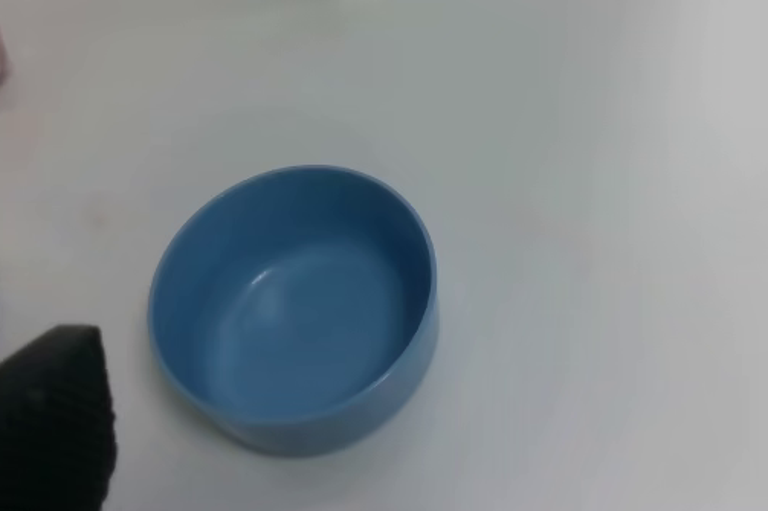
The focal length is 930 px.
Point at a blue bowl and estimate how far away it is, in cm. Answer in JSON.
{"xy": [295, 321], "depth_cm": 40.3}
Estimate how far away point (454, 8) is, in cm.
52.1
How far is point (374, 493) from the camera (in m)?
0.361
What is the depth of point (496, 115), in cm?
47.1
